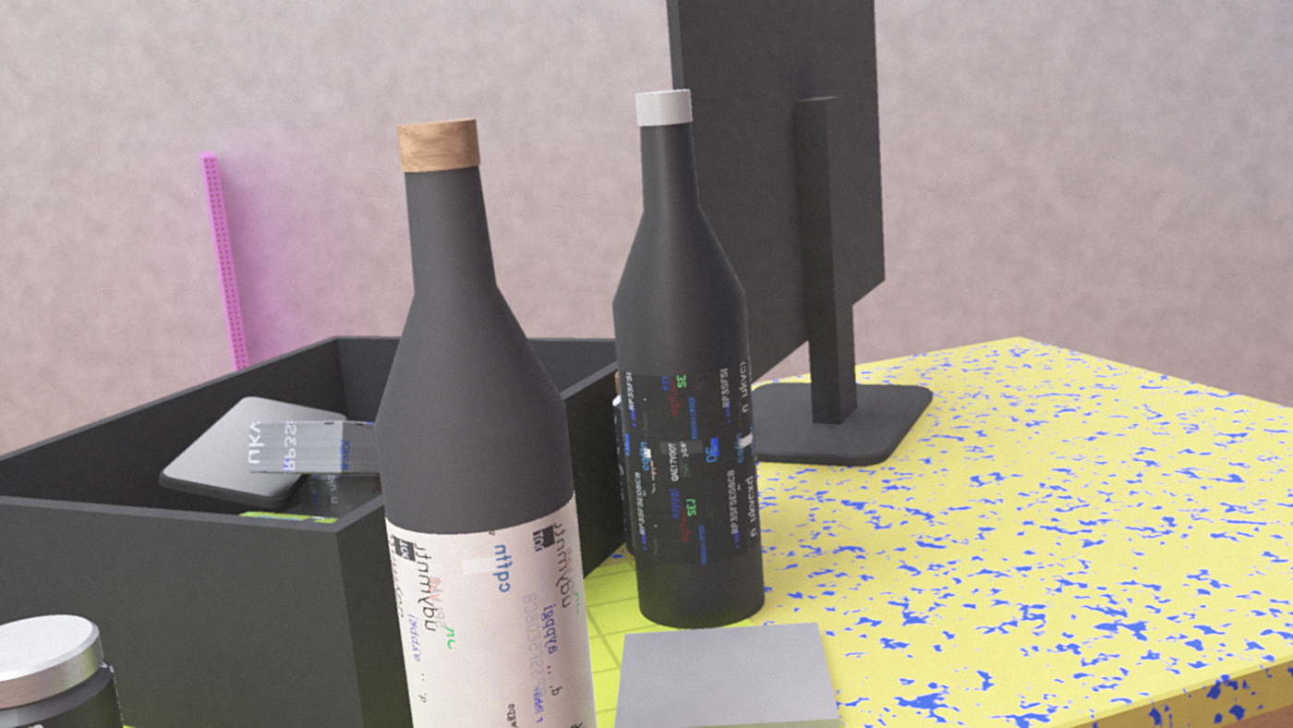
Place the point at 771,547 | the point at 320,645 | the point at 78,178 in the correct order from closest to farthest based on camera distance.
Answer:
the point at 320,645
the point at 771,547
the point at 78,178

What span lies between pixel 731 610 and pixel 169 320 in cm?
363.6

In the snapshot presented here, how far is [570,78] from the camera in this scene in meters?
3.69

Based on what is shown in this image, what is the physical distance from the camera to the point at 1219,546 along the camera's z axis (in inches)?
31.05

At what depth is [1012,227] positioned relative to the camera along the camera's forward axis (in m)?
3.65

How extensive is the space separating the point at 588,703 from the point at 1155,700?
287 millimetres

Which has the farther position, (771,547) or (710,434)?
(771,547)

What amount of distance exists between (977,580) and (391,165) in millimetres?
3275

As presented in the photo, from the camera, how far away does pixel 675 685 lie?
653 mm

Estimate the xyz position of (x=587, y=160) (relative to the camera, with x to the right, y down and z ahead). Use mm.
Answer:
(-172, -598, 3744)

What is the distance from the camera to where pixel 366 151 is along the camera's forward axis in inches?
150.09

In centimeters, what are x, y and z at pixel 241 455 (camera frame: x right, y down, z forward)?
(-25.7, 5.8, 80.9)

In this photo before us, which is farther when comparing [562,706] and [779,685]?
[779,685]

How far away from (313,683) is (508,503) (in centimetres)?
19.7

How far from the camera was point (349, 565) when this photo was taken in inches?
23.33

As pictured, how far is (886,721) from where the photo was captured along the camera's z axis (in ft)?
2.02

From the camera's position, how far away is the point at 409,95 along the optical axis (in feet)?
12.33
